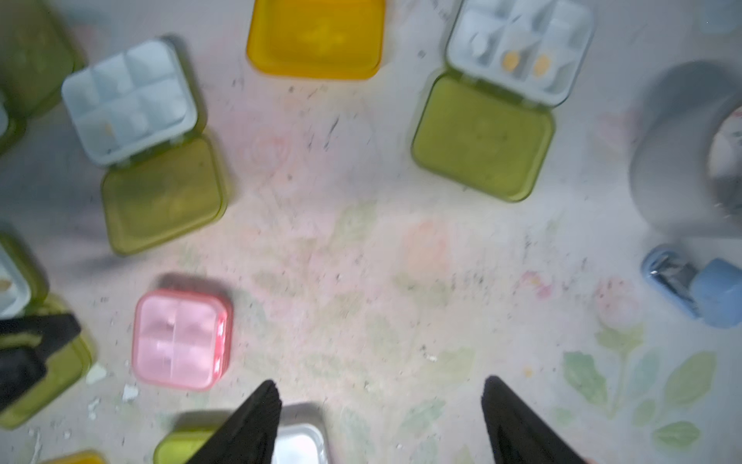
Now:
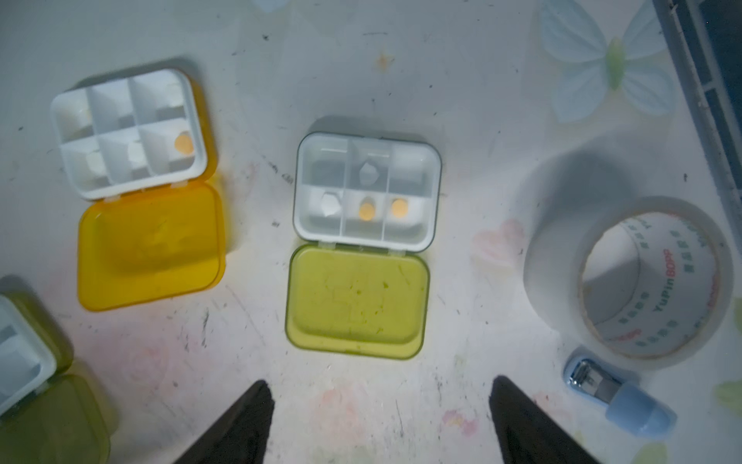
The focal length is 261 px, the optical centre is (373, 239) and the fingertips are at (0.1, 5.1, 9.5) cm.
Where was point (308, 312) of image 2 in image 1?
[429, 143]
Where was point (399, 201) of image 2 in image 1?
[543, 58]
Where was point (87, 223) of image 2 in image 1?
[262, 1]
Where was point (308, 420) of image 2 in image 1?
[400, 244]
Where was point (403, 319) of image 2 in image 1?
[512, 173]
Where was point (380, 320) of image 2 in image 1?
[491, 168]
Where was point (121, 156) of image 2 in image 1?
out of view
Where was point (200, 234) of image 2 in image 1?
[353, 43]
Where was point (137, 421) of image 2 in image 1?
[245, 201]
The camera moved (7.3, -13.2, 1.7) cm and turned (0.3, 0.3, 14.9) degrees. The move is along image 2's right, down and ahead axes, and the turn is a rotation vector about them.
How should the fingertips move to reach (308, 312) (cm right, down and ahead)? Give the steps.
In image 1: (429, 143)
Lens distortion: small
Without the rotation = (429, 143) rotated by (-0.3, -0.3, -14.9) degrees = (401, 134)
Parallax in y = 134 - 312 = -178 px
Pixels from centre = 134 - 239 = -105 px
Depth = (focal length * move down - pixels from centre * move ahead) / parallax = (261 * (-13.2) - (-105) * 1.7) / (-178) = (-3445.2 - (-178.5)) / (-178) = -3266.7 / (-178) = 18.4 cm
Right of the camera ≈ -4.6 cm
Down from the camera ≈ 4.8 cm
From the fingertips = (right, down, depth) - fingertips = (-4.6, 4.8, 18.4) - (0.1, 5.1, 9.5) = (-4.7, -0.3, 8.9) cm
Is that point where the fingertips would close? no
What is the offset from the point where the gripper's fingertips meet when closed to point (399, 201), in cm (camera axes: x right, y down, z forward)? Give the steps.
In image 1: (543, 58)
Lens distortion: small
Without the rotation = (543, 58) rotated by (-0.3, -0.3, -14.9) degrees = (489, 23)
Parallax in y = 23 - 201 = -178 px
Pixels from centre = 23 - 239 = -216 px
Depth = (focal length * move down - pixels from centre * move ahead) / parallax = (261 * (-13.2) - (-216) * 1.7) / (-178) = (-3445.2 - (-367.2)) / (-178) = -3078 / (-178) = 17.3 cm
Right of the camera ≈ 1.7 cm
Down from the camera ≈ -2.3 cm
From the fingertips = (right, down, depth) - fingertips = (1.7, -2.3, 17.3) - (0.1, 5.1, 9.5) = (1.6, -7.4, 7.8) cm
Is that point where the fingertips would close? no
